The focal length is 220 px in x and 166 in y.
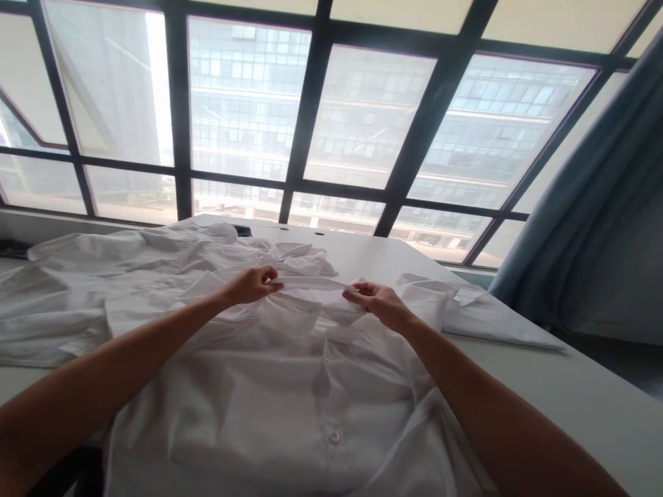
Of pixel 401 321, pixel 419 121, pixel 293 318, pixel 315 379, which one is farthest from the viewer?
pixel 419 121

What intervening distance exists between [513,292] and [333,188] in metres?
1.783

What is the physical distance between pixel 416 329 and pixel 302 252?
0.501 m

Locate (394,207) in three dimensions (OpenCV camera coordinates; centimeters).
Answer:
(46.2, -41.8, 182.0)

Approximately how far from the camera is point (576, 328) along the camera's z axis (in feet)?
7.088

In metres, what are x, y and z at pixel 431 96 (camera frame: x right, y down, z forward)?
(0.626, -1.318, 1.602)

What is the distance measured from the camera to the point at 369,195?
172.9 centimetres

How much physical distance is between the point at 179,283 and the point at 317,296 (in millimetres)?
313

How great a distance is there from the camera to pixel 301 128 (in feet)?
4.830

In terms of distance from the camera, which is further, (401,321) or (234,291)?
(401,321)

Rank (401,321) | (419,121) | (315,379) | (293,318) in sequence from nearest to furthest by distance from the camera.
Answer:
1. (315,379)
2. (401,321)
3. (293,318)
4. (419,121)

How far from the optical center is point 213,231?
763 mm

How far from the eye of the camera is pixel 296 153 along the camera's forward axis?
154.4cm

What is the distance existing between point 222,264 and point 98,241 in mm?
306

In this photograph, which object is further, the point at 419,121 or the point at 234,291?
the point at 419,121

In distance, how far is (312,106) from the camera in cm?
140.3

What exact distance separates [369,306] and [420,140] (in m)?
1.767

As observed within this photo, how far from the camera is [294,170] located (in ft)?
5.213

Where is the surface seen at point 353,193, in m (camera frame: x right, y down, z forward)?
(0.149, -0.549, 1.728)

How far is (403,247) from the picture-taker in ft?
4.502

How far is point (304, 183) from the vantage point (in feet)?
5.462

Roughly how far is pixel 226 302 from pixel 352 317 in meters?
0.215
